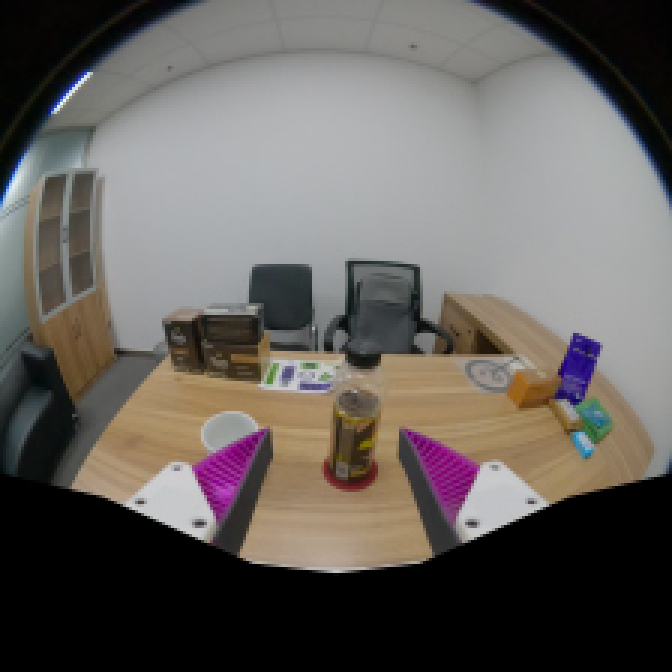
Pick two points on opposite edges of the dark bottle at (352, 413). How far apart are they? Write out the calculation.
Physical size ≈ 5.4 cm
Edges: (333, 411), (378, 416)
Apparent size = √((378 - 333)² + (416 - 411)²) = 45 px
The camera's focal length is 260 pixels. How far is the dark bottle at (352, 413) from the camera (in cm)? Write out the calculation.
Distance = focal length · physical size / apparent size = 260 · 5.4 / 45 = 31.2 cm
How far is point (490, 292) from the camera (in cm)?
165.6
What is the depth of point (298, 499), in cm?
33.0
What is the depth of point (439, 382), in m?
0.632
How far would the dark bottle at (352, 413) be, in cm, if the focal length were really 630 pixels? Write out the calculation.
Distance = focal length · physical size / apparent size = 630 · 5.4 / 45 = 75.6 cm
